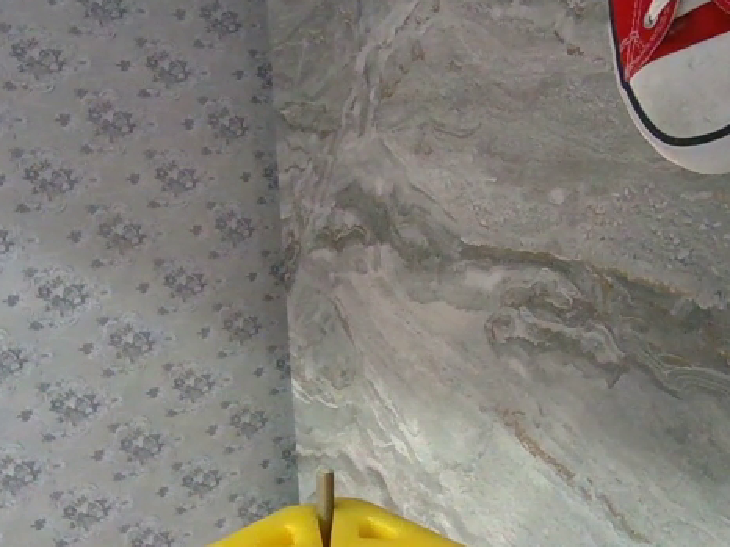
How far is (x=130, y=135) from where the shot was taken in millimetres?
633

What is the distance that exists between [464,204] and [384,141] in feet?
0.34

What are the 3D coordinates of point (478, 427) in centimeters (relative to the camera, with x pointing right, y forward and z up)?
(8.3, 45.1, -11.3)

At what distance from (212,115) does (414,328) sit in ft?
1.17

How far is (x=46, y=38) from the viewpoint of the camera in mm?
583

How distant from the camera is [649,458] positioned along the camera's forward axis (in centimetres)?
34.6

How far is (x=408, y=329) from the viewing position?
1.667 ft

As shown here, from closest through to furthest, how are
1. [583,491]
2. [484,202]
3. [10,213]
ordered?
[583,491] → [484,202] → [10,213]

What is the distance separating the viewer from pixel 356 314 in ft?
1.87

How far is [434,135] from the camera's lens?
0.46 metres

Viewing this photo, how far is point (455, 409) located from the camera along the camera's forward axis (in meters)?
0.47

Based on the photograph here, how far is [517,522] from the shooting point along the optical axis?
42.8cm

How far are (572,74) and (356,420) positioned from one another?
361 mm

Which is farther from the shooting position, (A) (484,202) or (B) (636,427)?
(A) (484,202)

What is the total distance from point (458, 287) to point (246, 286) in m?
0.33

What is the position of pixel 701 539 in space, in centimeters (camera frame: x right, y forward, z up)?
(17.6, 32.6, -14.0)

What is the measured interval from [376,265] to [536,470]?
0.21m

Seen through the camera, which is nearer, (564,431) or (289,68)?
(564,431)

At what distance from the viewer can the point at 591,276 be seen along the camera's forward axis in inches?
14.45

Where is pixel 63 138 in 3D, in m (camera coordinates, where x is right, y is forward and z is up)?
(-0.301, 0.594, 0.135)

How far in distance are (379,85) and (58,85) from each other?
326mm

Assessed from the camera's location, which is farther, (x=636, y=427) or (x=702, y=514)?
(x=636, y=427)

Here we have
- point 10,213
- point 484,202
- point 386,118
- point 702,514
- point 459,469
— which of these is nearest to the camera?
point 702,514
